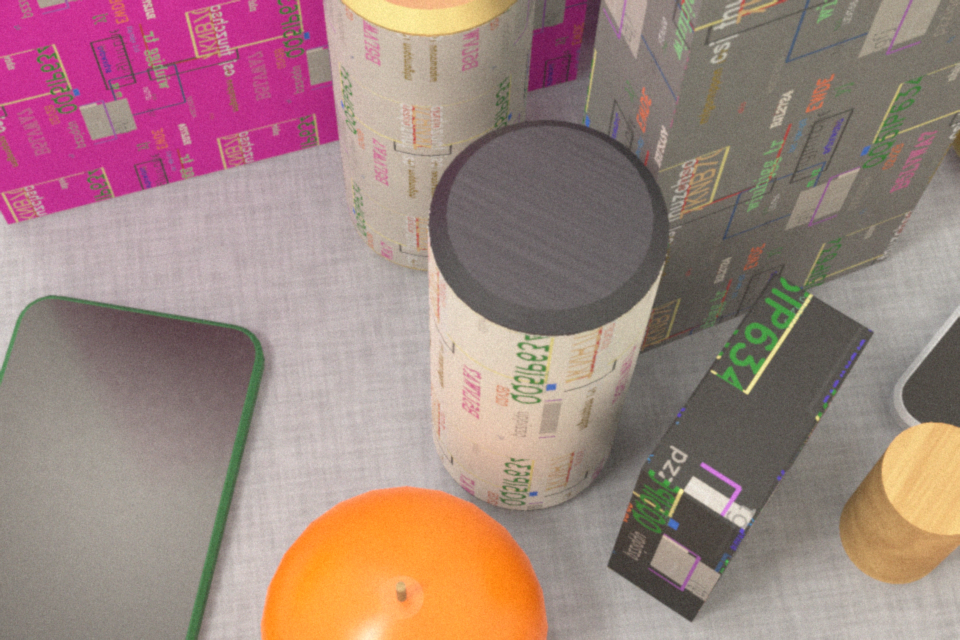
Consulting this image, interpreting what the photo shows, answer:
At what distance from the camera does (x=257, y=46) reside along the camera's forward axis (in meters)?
0.448

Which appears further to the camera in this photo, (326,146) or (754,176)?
(326,146)

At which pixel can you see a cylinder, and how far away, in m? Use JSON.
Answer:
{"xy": [906, 507], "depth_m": 0.411}

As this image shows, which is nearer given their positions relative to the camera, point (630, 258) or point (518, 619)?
point (630, 258)

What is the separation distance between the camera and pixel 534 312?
13.34 inches

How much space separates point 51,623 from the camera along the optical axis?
17.14 inches

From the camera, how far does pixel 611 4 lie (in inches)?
14.18

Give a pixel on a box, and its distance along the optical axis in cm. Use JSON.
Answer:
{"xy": [734, 444], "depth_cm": 37.6}

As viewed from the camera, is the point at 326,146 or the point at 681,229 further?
the point at 326,146

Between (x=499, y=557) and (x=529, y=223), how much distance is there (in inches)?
3.66

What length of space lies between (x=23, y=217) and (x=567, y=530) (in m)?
0.192

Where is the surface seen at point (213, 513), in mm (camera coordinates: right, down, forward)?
(-75, 54, 449)

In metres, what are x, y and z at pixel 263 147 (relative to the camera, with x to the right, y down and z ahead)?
(-0.067, -0.054, 0.497)

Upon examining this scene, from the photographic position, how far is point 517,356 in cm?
35.3

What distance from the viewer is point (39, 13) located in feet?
1.335

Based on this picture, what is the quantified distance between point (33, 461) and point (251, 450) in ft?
0.201

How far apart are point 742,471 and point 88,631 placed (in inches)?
7.29

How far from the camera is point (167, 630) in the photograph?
17.14 inches

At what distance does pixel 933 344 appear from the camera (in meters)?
0.475
